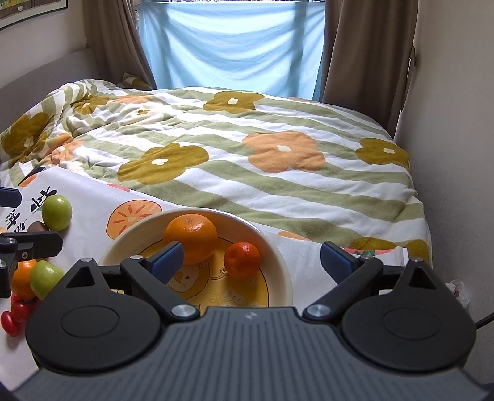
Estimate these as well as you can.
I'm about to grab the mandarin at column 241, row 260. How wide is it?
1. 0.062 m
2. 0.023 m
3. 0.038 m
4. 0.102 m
3. 0.038 m
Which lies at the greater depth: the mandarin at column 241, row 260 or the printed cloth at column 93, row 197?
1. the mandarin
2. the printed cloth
2. the printed cloth
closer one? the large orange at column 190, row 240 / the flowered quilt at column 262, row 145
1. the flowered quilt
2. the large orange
2. the large orange
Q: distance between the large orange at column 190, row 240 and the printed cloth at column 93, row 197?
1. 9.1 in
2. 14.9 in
1. 9.1 in
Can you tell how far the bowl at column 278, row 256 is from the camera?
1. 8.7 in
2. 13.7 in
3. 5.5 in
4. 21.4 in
1. 8.7 in
